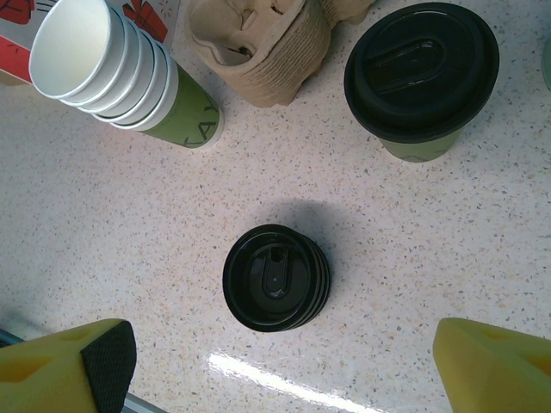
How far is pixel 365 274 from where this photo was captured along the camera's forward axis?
0.307 m

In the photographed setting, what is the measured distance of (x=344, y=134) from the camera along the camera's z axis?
1.098 ft

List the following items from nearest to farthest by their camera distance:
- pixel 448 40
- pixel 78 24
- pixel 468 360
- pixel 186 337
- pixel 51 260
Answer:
1. pixel 468 360
2. pixel 448 40
3. pixel 78 24
4. pixel 186 337
5. pixel 51 260

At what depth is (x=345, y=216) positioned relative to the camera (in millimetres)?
323

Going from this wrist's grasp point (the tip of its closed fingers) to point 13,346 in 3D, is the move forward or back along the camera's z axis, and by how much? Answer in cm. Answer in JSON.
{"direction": "back", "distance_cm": 2.0}

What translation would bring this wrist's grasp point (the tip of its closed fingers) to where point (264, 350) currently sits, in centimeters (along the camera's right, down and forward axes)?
(-1.3, 10.6, 24.2)

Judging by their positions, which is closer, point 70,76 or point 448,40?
point 448,40

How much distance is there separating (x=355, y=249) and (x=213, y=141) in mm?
203

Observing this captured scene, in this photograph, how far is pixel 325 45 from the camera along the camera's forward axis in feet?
0.963

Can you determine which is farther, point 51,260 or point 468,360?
point 51,260

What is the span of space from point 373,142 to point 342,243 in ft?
0.333

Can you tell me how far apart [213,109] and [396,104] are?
0.225 metres

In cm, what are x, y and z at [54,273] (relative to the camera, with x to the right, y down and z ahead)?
(-31.9, 9.1, 47.9)

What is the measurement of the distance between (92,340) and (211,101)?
1.073 feet

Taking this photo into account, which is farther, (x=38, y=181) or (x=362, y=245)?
(x=38, y=181)

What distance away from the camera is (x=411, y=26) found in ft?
0.663

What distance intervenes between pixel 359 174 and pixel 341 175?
0.018 m

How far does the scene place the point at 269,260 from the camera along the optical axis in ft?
0.997

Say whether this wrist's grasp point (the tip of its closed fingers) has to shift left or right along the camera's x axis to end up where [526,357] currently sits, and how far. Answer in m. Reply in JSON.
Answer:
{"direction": "right", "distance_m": 0.049}

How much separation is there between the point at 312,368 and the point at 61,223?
41.1 centimetres

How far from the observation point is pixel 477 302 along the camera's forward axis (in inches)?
10.58

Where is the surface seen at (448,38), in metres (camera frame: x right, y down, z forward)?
(0.098, -0.099, 0.192)

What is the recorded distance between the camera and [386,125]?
209 millimetres

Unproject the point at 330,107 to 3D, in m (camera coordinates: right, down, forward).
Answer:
(0.055, -0.106, 0.345)

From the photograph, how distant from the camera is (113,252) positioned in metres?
0.439

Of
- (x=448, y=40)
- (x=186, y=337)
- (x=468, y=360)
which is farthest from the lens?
(x=186, y=337)

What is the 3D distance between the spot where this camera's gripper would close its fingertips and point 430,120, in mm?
160
